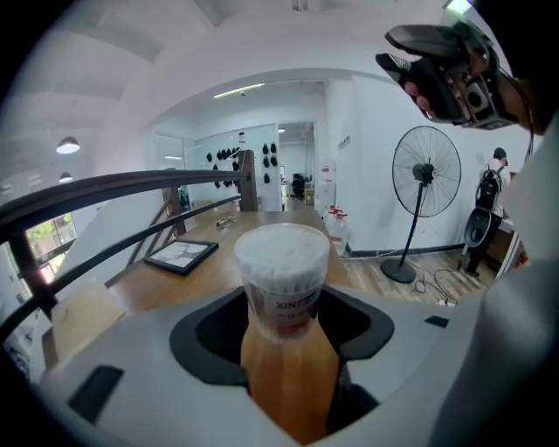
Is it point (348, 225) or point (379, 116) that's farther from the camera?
point (348, 225)
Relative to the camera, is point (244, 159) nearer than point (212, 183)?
yes
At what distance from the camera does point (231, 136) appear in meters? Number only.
2.99
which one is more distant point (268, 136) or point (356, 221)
point (268, 136)
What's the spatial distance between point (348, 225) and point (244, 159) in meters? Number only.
1.52
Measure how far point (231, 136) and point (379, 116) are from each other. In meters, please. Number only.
3.30
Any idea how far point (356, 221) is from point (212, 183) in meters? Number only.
3.66
